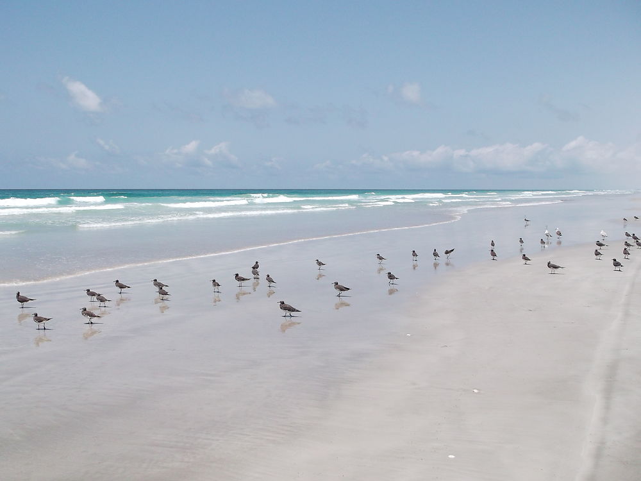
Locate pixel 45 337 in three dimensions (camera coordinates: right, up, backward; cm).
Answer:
(-449, -158, -845)

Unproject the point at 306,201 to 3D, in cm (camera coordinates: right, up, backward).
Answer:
(-168, 472, -6303)

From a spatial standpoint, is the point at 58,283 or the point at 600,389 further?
the point at 58,283

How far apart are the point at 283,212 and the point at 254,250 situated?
22.9 meters

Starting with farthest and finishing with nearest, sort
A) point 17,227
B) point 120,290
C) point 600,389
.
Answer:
point 17,227
point 120,290
point 600,389

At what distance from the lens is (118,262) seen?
1554 centimetres

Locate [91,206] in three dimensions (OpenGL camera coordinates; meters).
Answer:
(-20.12, 3.02, -45.62)

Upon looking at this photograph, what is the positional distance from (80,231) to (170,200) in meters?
37.9

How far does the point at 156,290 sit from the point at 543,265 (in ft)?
35.1

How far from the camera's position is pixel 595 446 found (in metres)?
4.77

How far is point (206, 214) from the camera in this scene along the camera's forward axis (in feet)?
123

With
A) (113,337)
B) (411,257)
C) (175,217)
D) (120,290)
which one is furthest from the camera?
(175,217)

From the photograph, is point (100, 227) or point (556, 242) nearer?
point (556, 242)

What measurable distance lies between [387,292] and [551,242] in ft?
39.7

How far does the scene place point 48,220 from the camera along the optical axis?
29625 millimetres

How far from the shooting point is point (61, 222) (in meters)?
28.8

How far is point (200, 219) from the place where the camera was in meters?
32.7

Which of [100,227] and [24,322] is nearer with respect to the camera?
[24,322]

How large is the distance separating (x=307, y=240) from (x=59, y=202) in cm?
4054

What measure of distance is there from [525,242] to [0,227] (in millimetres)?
24400

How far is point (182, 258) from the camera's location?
53.9ft

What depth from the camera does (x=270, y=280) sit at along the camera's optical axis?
488 inches

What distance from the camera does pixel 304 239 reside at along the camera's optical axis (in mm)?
21766
